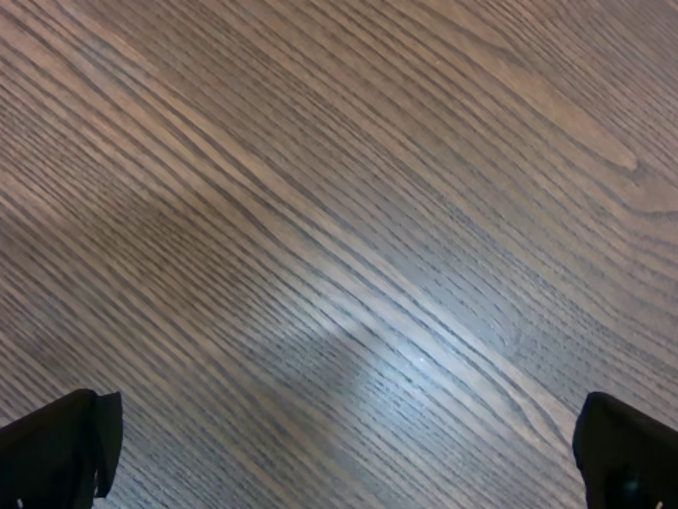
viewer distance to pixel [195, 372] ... 173 mm
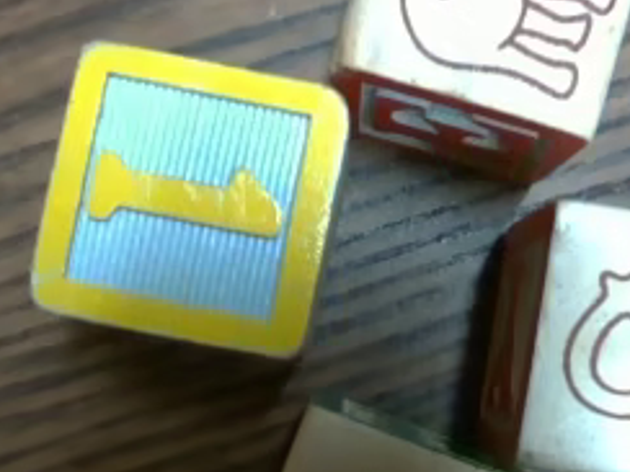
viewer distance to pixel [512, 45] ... 91 mm
